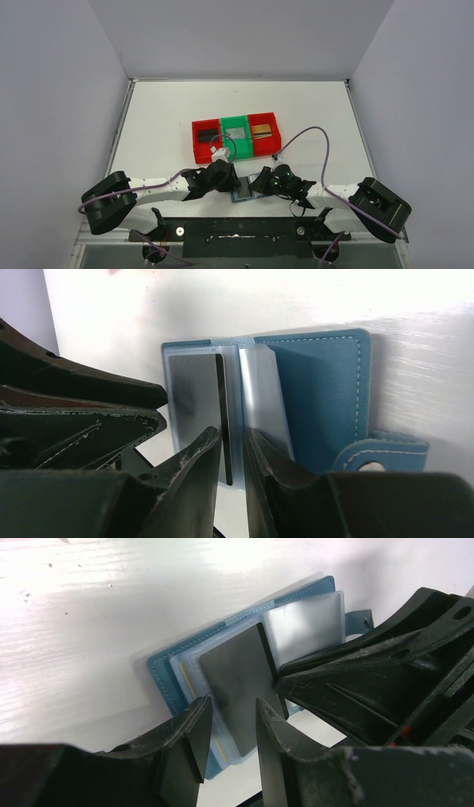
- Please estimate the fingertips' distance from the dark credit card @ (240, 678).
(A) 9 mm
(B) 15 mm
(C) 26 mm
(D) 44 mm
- (C) 26 mm
